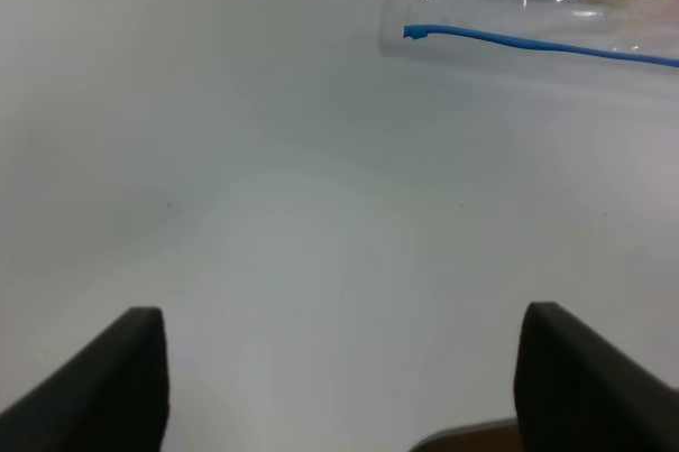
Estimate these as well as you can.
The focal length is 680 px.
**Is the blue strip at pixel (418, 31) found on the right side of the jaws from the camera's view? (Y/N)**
Y

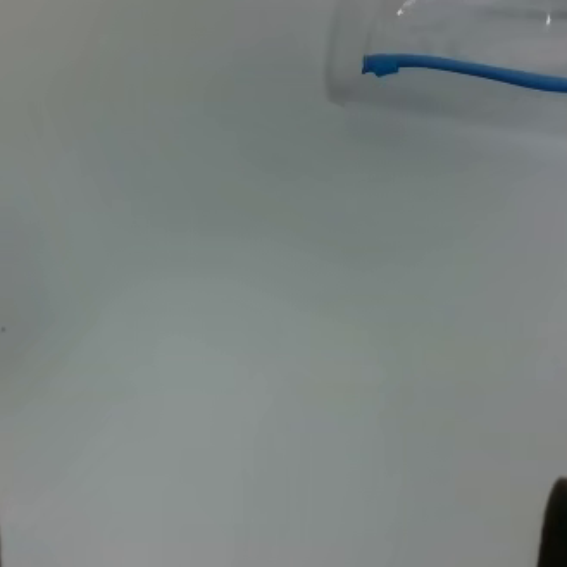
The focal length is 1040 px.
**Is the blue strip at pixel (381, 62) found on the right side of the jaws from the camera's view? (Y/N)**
Y

